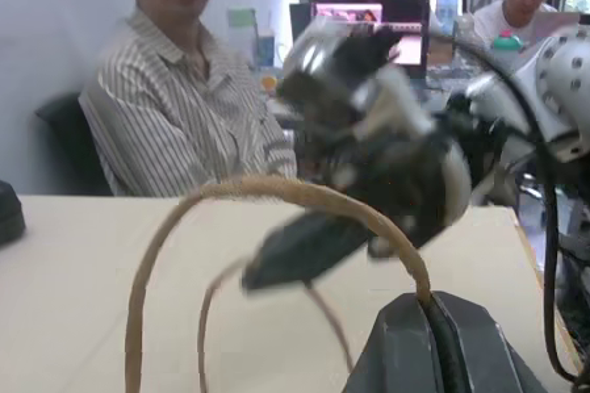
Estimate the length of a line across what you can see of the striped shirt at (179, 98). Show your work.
Real size ≈ 31.9 cm
Edge pixels: (85, 115), (257, 85)
Size in pixels = √((257 - 85)² + (115 - 85)²) = 175 px
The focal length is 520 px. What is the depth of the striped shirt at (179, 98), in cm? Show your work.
Distance = focal length · real size / size in pixels = 520 · 31.9 / 175 = 94.8 cm
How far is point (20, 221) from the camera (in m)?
0.720
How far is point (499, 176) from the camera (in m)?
0.306
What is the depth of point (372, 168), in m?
0.244
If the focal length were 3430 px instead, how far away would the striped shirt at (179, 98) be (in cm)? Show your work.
Distance = focal length · real size / size in pixels = 3430 · 31.9 / 175 = 625.2 cm
